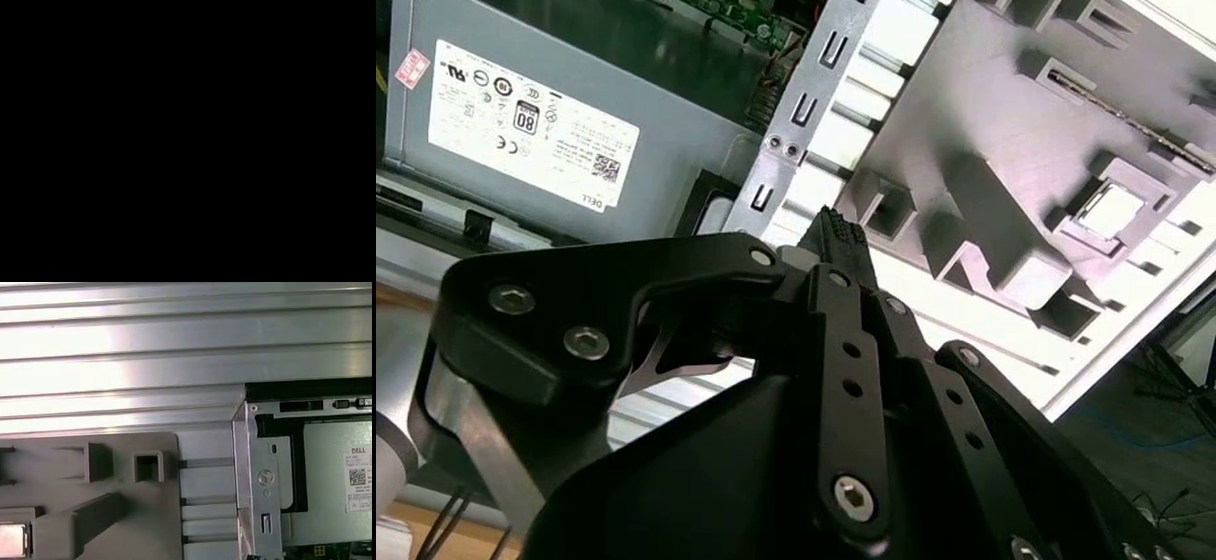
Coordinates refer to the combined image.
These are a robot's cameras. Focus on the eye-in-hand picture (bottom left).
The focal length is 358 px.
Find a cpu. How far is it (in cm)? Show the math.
Position in the image: (11, 540)
Edges: (11, 523), (11, 557)
Size in the image = 557 - 523 = 34 px
Real size: about 3.4 cm
Distance from the camera = focal length * real size / size in the image = 358 * 3.4 / 34 = 35.8 cm
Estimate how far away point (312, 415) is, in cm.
21.6
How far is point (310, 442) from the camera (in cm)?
22.3
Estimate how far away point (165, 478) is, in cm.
33.9
